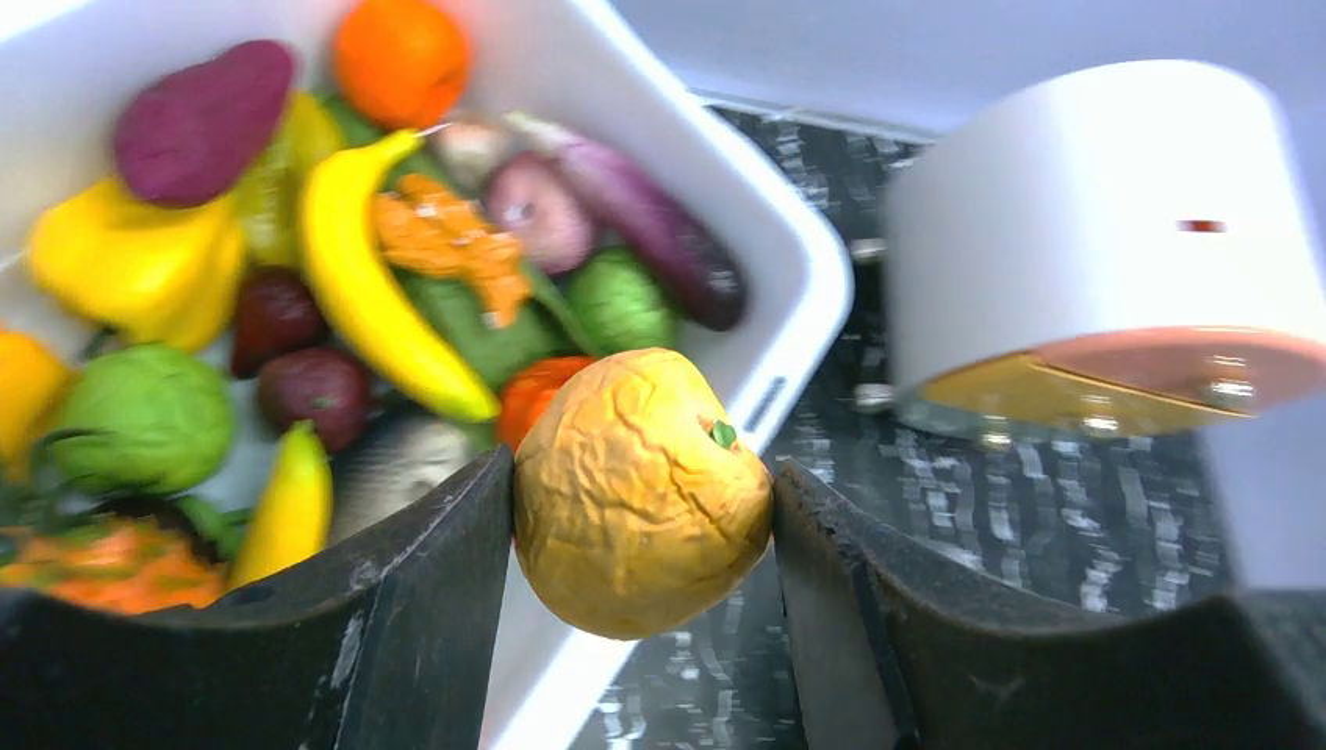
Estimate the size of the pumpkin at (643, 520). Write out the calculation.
True size ~ 5.2 cm
Opposite edges: (556, 394), (705, 609)
Size in pixels = sqrt((705 - 556)**2 + (609 - 394)**2) = 262 px
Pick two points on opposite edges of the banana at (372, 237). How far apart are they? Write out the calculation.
True size ~ 13.3 cm
Opposite edges: (347, 148), (419, 402)
Size in pixels = sqrt((419 - 347)**2 + (402 - 148)**2) = 264 px
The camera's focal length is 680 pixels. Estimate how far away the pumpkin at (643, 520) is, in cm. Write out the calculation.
Distance = focal length * true size / size in pixels = 680 * 5.2 / 262 = 13.5 cm
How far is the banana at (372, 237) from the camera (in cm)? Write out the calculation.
Distance = focal length * true size / size in pixels = 680 * 13.3 / 264 = 34.3 cm
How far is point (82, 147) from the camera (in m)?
0.277
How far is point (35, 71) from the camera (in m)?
0.238
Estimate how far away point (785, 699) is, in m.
0.449
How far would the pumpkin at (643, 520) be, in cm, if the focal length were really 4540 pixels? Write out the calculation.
Distance = focal length * true size / size in pixels = 4540 * 5.2 / 262 = 90.1 cm
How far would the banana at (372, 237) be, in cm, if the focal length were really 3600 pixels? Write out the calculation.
Distance = focal length * true size / size in pixels = 3600 * 13.3 / 264 = 181.4 cm
